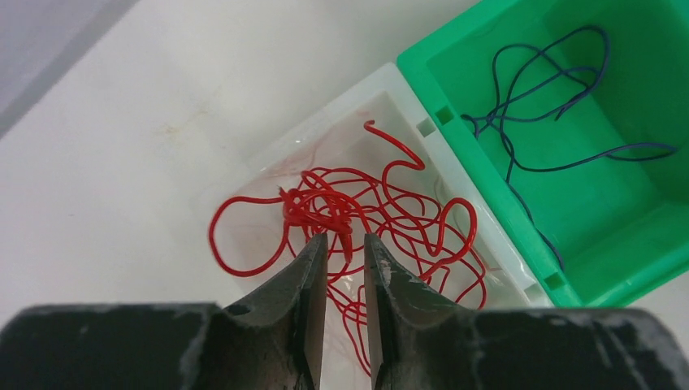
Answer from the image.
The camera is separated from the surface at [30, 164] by 26.3cm.
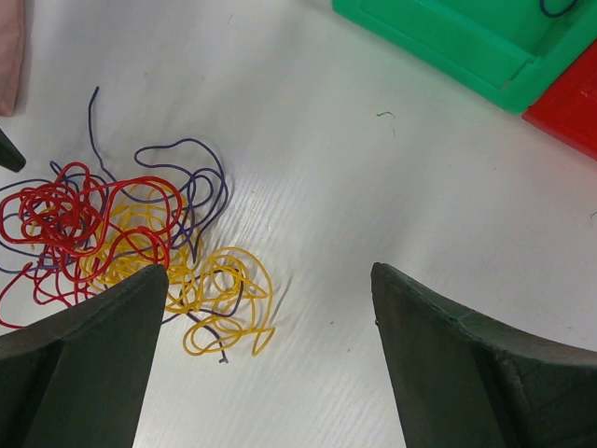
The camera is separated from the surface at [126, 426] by 10.6cm.
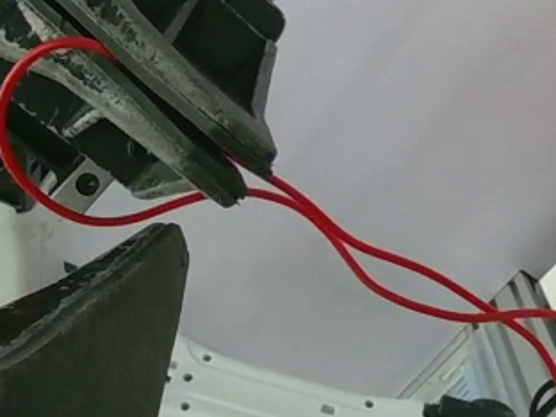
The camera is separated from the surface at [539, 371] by 67.1cm.
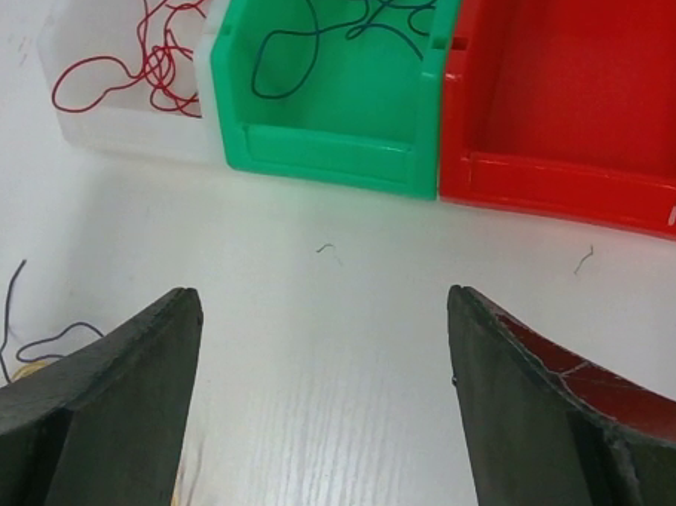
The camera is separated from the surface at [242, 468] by 33.8cm.
